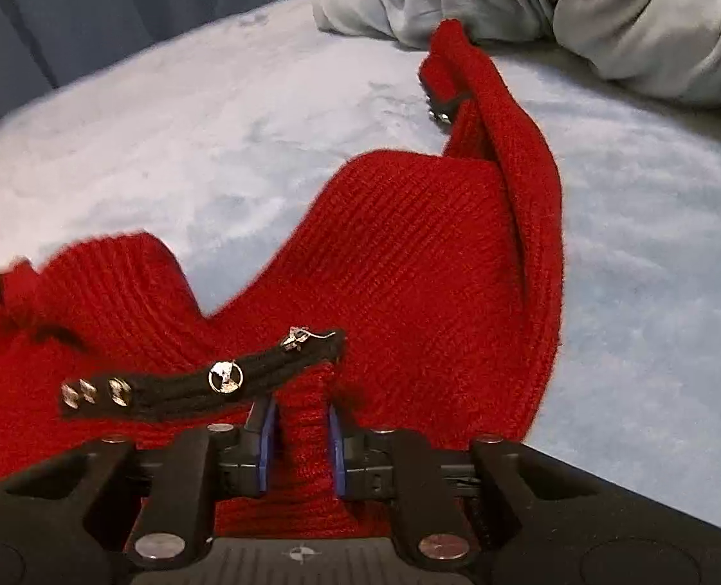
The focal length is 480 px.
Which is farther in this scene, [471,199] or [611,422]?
[471,199]

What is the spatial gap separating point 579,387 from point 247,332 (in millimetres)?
120

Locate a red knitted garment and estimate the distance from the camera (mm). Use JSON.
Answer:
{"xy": [392, 249], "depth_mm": 182}

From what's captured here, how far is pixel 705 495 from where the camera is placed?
11.9 cm

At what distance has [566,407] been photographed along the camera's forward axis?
0.153m

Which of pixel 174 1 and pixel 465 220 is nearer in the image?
pixel 465 220

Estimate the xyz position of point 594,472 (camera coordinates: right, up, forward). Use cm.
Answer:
(7.7, -5.7, 13.7)

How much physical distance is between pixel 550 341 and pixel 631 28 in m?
0.236

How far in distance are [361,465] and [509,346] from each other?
0.073 metres

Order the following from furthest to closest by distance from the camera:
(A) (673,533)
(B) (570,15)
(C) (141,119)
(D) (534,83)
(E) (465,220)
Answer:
(C) (141,119), (D) (534,83), (B) (570,15), (E) (465,220), (A) (673,533)

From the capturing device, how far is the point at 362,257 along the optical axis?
18.2 centimetres

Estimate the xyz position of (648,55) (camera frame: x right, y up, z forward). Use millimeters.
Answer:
(188, 149, 245)

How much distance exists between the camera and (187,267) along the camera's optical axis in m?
0.250

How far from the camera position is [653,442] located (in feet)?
0.453

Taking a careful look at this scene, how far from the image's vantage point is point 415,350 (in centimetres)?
15.2

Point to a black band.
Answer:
(192, 384)

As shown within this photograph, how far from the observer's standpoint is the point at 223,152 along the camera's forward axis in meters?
0.343

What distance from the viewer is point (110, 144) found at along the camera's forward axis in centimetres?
42.8

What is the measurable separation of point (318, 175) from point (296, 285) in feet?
0.414
